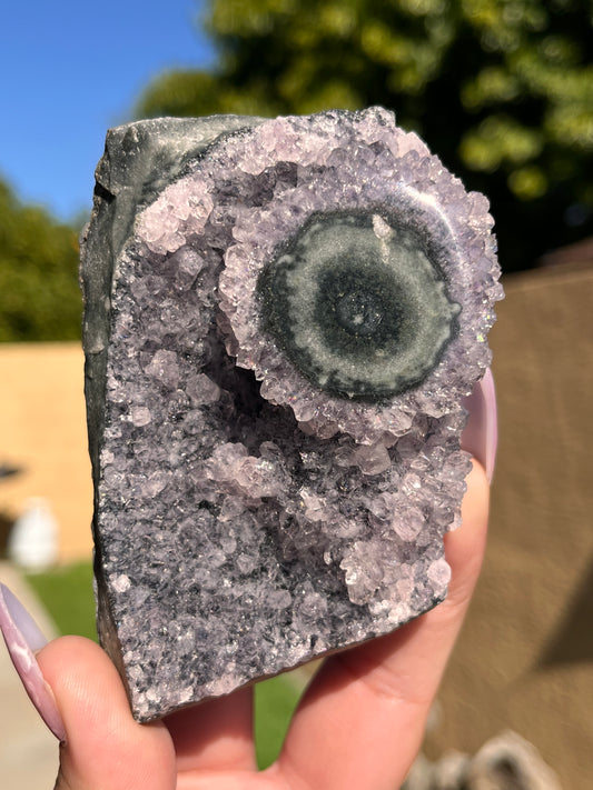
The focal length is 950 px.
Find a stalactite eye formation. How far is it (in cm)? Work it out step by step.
Position in the image: (358, 306)
Endpoints: (283, 248), (436, 363)
Apparent size = √((436 - 283)² + (363 - 248)²) = 191 px
Real size ≈ 3.2 cm
Depth = focal length · real size / apparent size = 950 · 3.2 / 191 = 15.9 cm
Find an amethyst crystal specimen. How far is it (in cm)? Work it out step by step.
Position in the image: (274, 389)
Endpoints: (225, 691), (314, 118)
Apparent size = √((314 - 225)² + (691 - 118)²) = 580 px
Real size ≈ 10.1 cm
Depth = focal length · real size / apparent size = 950 · 10.1 / 580 = 16.5 cm
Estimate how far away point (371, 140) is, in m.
0.165
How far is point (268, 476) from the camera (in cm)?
16.7
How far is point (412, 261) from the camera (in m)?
0.161
